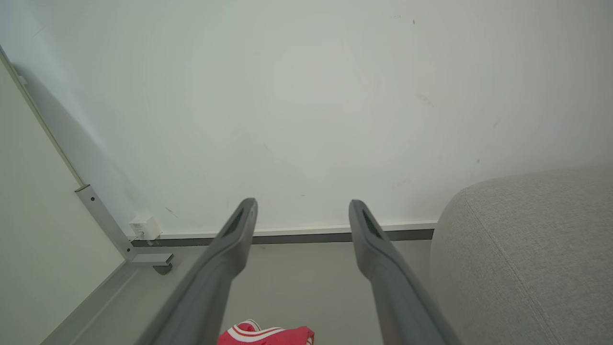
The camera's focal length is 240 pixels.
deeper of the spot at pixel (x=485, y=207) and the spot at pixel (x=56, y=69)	The spot at pixel (x=56, y=69)
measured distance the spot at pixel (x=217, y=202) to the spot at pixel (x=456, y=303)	74.6 centimetres
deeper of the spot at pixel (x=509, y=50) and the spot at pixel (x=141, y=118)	The spot at pixel (x=141, y=118)
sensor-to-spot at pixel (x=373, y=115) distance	58.5 centimetres
